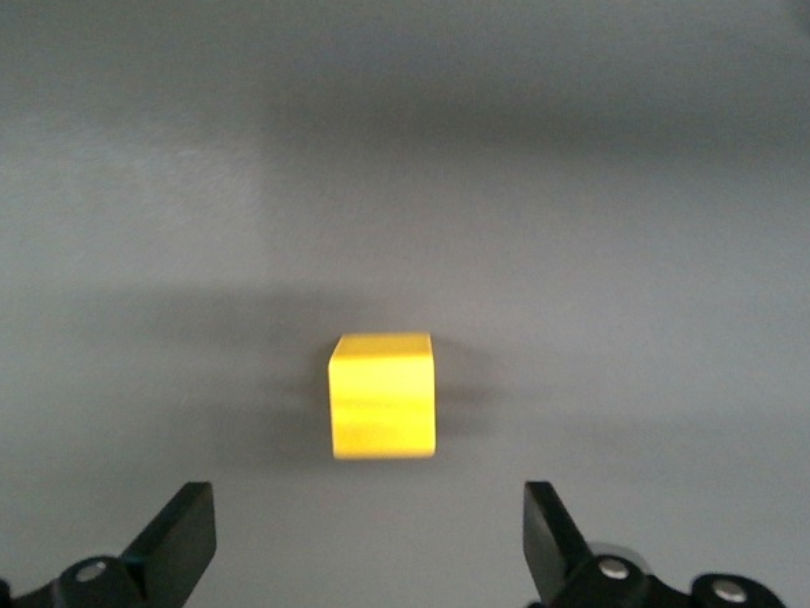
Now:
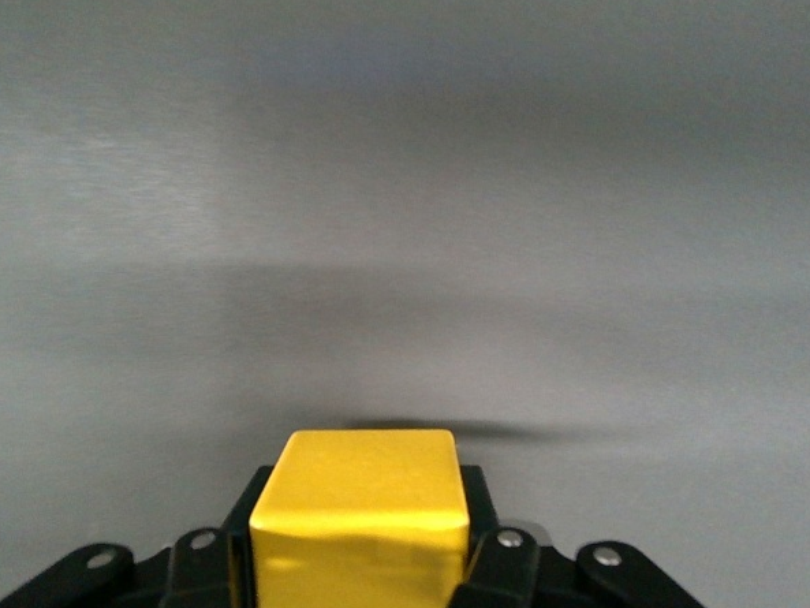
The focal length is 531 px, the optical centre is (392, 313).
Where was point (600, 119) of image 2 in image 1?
[488, 128]
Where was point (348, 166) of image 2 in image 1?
[335, 161]
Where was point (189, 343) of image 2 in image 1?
[238, 275]
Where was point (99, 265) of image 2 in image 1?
[182, 227]
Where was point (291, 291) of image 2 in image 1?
[301, 240]
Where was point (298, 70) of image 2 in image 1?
[302, 104]
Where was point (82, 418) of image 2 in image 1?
[172, 325]
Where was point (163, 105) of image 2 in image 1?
[221, 128]
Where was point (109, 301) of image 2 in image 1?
[189, 249]
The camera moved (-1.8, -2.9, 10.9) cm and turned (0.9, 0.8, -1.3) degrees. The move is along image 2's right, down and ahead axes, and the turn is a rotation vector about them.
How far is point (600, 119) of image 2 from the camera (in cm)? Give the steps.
Match in image 1: (488, 128)
Lens distortion: small
Without the rotation = (488, 128) rotated by (-0.9, -0.8, 1.3) degrees = (484, 140)
Shift in x = 484 - 600 = -116 px
Pixels from centre = 484 - 392 = 92 px
Depth = (focal length * move right - pixels from centre * move ahead) / shift = (531 * (-1.8) - 92 * 10.9) / (-116) = (-955.8 - 1002.8) / (-116) = -1958.6 / (-116) = 16.9 cm
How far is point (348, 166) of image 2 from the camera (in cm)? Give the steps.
Match in image 1: (335, 161)
Lens distortion: small
Without the rotation = (335, 161) rotated by (-0.9, -0.8, 1.3) degrees = (331, 168)
Shift in x = 331 - 348 = -17 px
Pixels from centre = 331 - 392 = -61 px
Depth = (focal length * move right - pixels from centre * move ahead) / shift = (531 * (-1.8) - (-61) * 10.9) / (-17) = (-955.8 - (-664.9)) / (-17) = -290.9 / (-17) = 17.1 cm
